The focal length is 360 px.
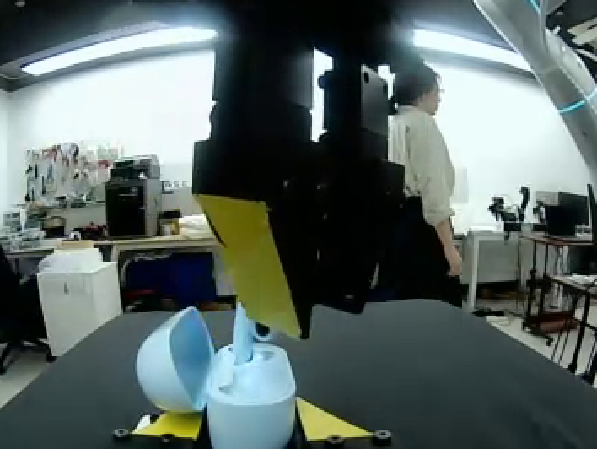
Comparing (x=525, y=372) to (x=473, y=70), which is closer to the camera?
(x=525, y=372)

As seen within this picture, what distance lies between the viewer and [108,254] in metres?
2.519

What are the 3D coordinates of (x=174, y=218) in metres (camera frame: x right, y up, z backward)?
(-0.989, 0.060, -2.742)

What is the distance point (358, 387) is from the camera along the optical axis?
36.6 cm

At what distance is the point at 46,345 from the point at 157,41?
8.448ft

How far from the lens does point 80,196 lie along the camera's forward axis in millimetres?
2919

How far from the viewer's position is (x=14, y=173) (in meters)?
2.870

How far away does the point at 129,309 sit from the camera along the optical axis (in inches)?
93.74

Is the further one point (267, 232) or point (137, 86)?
point (137, 86)

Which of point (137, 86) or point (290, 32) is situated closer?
point (290, 32)

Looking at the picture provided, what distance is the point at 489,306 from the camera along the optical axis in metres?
3.031

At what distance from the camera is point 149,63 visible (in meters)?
2.993

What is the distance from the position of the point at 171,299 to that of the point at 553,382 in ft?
9.104

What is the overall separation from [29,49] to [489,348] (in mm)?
3944

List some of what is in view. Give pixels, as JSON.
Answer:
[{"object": "pale blue earbud case", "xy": [250, 397]}, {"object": "lid", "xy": [174, 358]}]

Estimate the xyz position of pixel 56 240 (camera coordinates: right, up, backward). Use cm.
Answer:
(-208.6, -8.4, -258.0)

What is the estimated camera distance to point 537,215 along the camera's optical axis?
112.71 inches

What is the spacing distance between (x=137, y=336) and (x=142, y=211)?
88.23 inches
